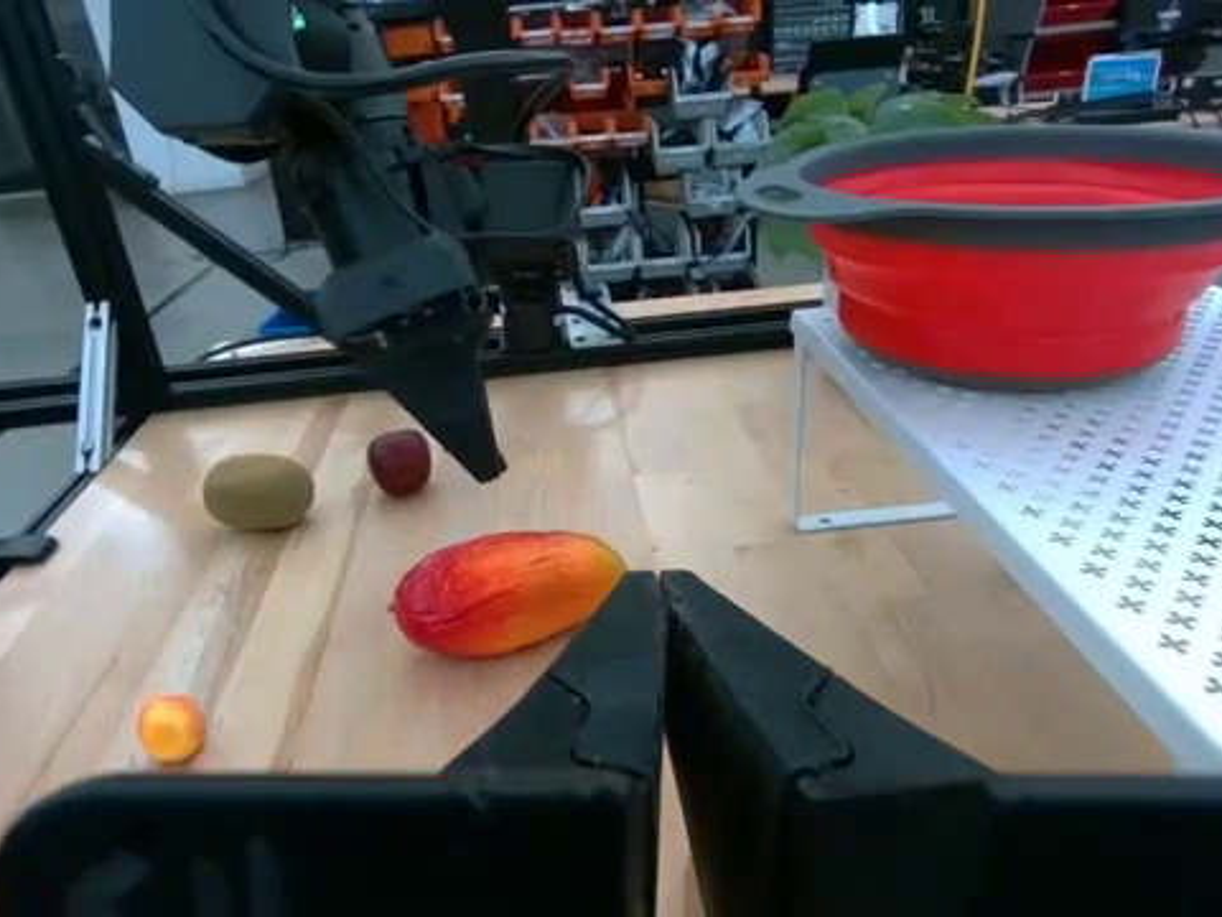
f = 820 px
> I'm trying to tell which is farther from the camera, the white perforated stand seen at (1167,492) or the olive-brown fruit seen at (255,485).
The olive-brown fruit
> width of the olive-brown fruit seen at (255,485)? A rough figure will do.
7 centimeters
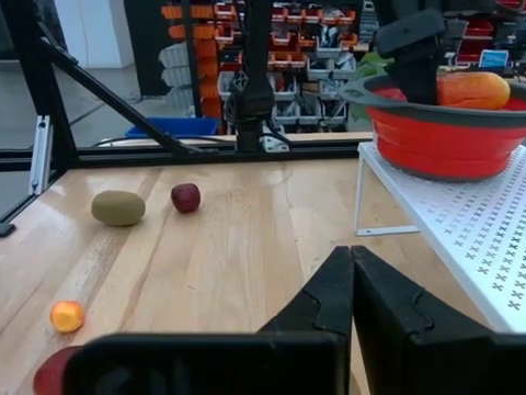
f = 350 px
> width of the smooth olive-green oval fruit? A rough figure will do.
5 centimeters
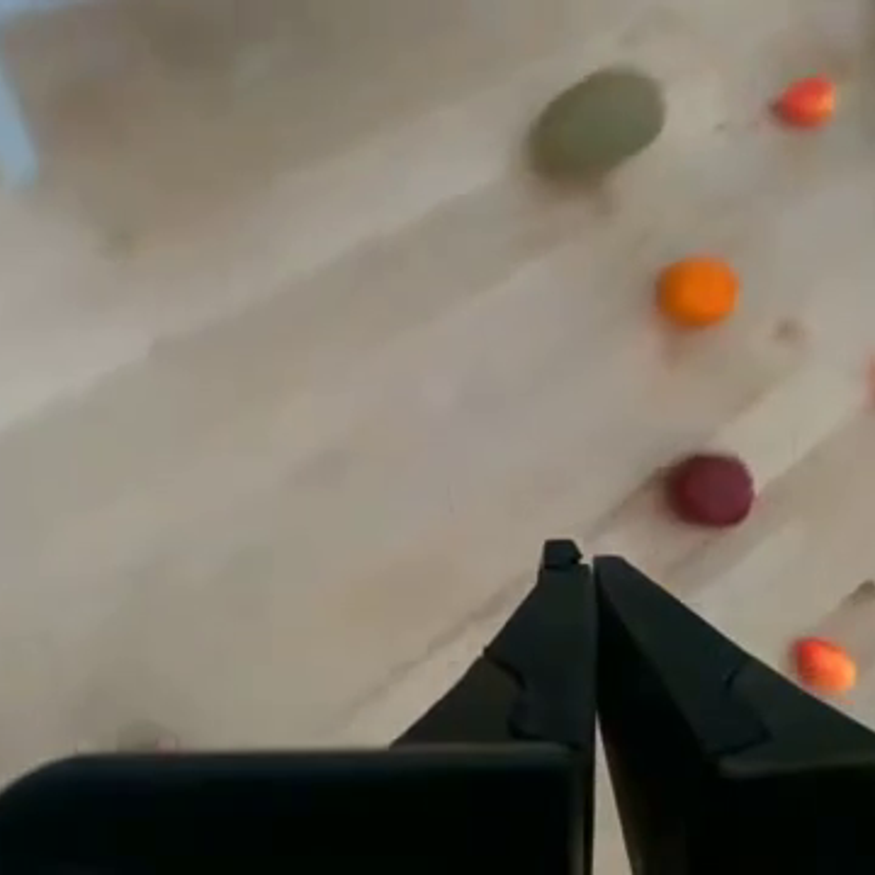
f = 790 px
> width of the olive-brown oval toy fruit seen at (599,122)? A rough figure will do.
5 centimeters
